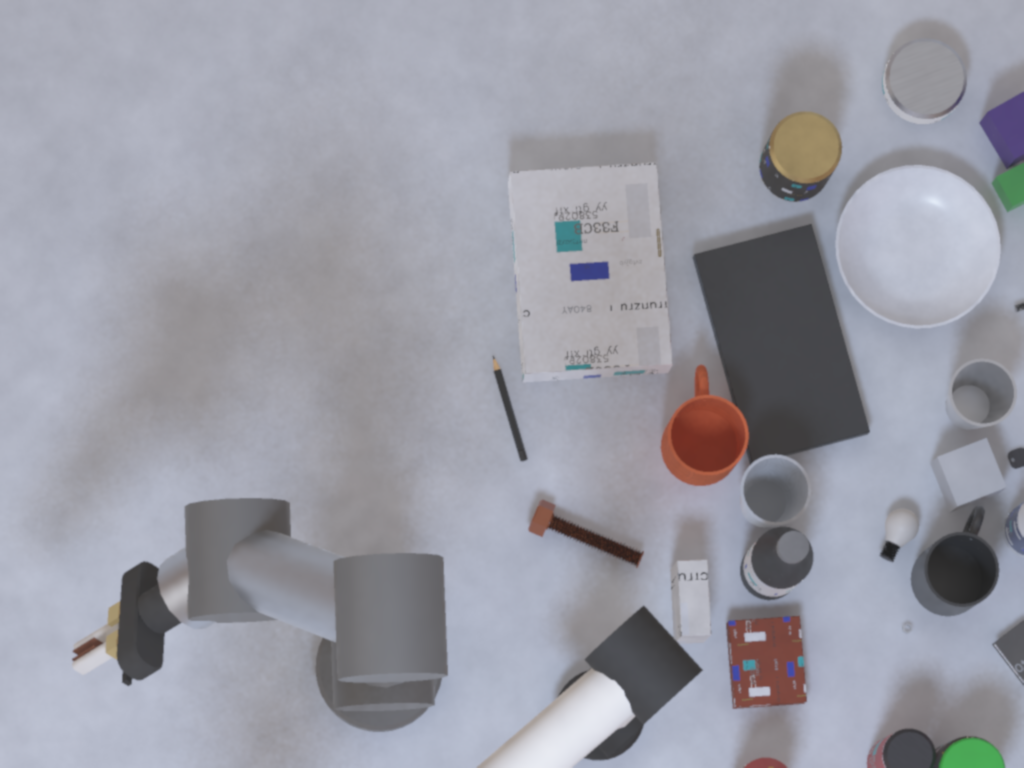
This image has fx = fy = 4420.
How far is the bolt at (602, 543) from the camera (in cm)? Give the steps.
Actual size ~ 11.8 cm
Edges: (534, 514), (640, 560)
Size in the image = sqrt((640 - 534)**2 + (560 - 514)**2) = 116 px
Depth = focal length * actual size / size in the image = 4420 * 11.8 / 116 = 449.6 cm
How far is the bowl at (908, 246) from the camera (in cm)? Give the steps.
Actual size ~ 16.8 cm
Edges: (836, 246), (999, 246)
Size in the image = 999 - 836 = 163 px
Depth = focal length * actual size / size in the image = 4420 * 16.8 / 163 = 455.6 cm
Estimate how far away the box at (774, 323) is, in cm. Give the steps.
Actual size ~ 22.4 cm
Edges: (751, 239), (810, 449)
Size in the image = sqrt((810 - 751)**2 + (449 - 239)**2) = 218 px
Depth = focal length * actual size / size in the image = 4420 * 22.4 / 218 = 454.2 cm
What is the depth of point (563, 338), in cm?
447.1
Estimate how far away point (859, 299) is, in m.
4.52
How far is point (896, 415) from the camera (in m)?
4.54
